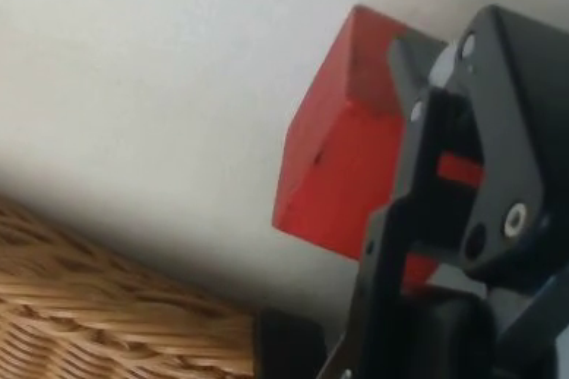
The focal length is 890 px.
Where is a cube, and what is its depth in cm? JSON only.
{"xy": [351, 166], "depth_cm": 23.1}
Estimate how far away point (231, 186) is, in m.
0.303
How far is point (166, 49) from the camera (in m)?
0.268
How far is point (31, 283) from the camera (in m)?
0.273
